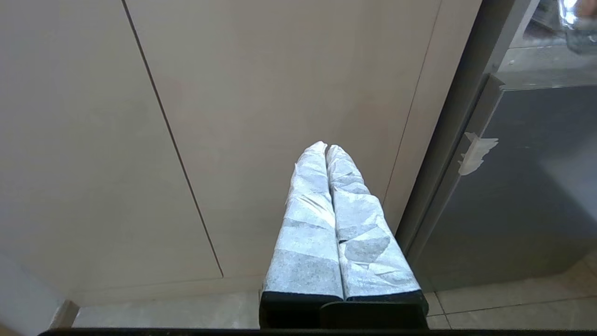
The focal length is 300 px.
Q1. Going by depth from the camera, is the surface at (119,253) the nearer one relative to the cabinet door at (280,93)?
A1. no

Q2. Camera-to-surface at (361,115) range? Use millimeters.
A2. 608

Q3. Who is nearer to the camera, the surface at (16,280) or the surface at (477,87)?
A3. surface at (477,87)

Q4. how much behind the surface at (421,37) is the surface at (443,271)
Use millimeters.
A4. 426

